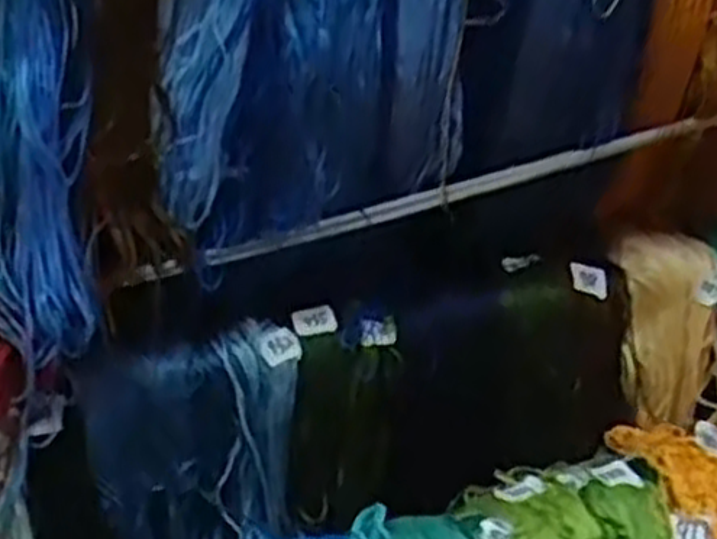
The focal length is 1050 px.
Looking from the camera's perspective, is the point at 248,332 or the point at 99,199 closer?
the point at 99,199

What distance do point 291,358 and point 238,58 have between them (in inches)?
7.15

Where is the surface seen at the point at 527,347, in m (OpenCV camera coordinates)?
(0.110, 0.050, 0.680)

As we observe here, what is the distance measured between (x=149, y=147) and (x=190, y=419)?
0.519 ft

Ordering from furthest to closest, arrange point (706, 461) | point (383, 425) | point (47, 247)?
1. point (383, 425)
2. point (706, 461)
3. point (47, 247)

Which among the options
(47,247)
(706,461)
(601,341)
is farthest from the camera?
(601,341)

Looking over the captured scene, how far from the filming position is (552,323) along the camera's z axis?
69.4 centimetres

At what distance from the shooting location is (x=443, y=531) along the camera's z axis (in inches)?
20.17

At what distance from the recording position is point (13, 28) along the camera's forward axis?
0.473 meters

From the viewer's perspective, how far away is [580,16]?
0.598 meters

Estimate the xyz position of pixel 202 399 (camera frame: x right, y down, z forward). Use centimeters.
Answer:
(-8.8, 7.3, 59.0)

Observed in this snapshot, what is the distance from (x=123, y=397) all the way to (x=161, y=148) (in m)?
0.138

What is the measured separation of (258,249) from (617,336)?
282 millimetres

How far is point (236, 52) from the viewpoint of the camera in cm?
51.0

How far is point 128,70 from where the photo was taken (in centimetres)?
50.5

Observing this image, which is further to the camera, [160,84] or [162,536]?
[162,536]

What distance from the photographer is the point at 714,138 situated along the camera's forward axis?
0.696 metres

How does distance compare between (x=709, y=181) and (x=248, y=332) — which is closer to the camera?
(x=248, y=332)

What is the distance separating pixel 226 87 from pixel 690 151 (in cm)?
32.7

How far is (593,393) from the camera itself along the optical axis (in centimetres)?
68.4

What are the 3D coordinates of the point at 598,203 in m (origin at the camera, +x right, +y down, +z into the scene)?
(0.162, -0.045, 0.706)

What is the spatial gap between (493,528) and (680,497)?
105mm

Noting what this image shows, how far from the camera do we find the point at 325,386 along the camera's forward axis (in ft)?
2.073
